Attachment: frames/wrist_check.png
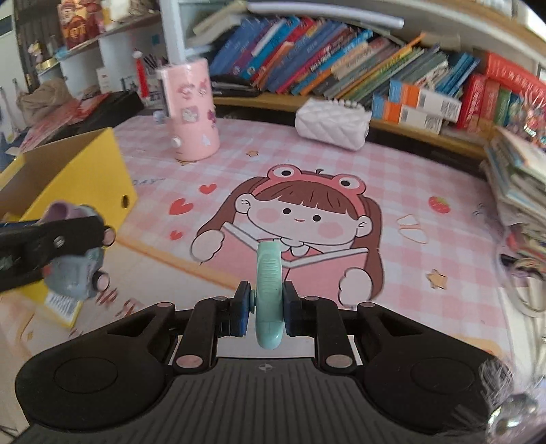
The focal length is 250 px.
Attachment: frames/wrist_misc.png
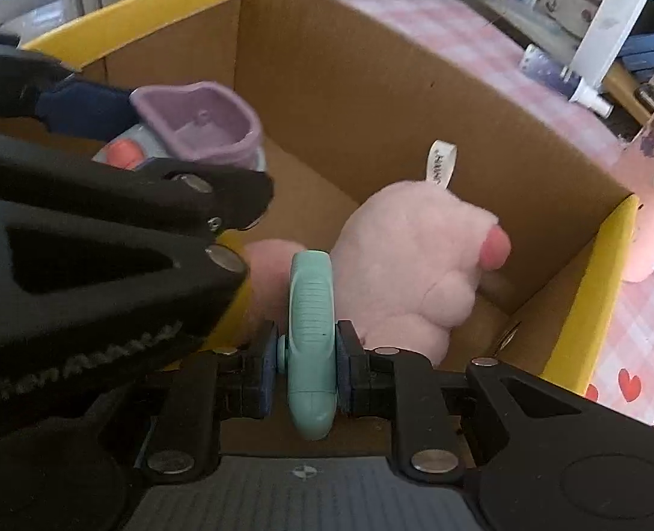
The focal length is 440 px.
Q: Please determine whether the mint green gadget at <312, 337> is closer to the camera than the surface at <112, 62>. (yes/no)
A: yes
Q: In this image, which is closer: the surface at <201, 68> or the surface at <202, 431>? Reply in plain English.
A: When the surface at <201, 68> and the surface at <202, 431> are compared by distance to the camera, the closer is the surface at <202, 431>.
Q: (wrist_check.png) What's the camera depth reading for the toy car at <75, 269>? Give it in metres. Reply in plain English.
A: The photo places the toy car at <75, 269> at a depth of 0.110 m.
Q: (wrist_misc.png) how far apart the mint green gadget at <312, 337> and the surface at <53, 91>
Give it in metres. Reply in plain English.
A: The mint green gadget at <312, 337> and the surface at <53, 91> sit about 0.100 m from each other.
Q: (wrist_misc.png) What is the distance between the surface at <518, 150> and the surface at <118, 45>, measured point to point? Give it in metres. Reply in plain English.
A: The surface at <118, 45> lies at a distance from the surface at <518, 150> of about 0.193 m.
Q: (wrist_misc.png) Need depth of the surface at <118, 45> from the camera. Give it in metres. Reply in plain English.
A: Relative to the camera, the surface at <118, 45> sits at a depth of 0.177 m.
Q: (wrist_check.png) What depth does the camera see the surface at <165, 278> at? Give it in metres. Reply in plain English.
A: By my estimate, the surface at <165, 278> is 0.245 m from the camera.
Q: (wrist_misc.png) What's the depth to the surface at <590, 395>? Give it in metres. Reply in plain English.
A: The z-distance from the camera to the surface at <590, 395> is 0.241 m.
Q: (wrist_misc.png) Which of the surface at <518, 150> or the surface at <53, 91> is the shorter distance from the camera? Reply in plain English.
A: Of the two, the surface at <518, 150> and the surface at <53, 91>, the one nearest the camera is the surface at <53, 91>.
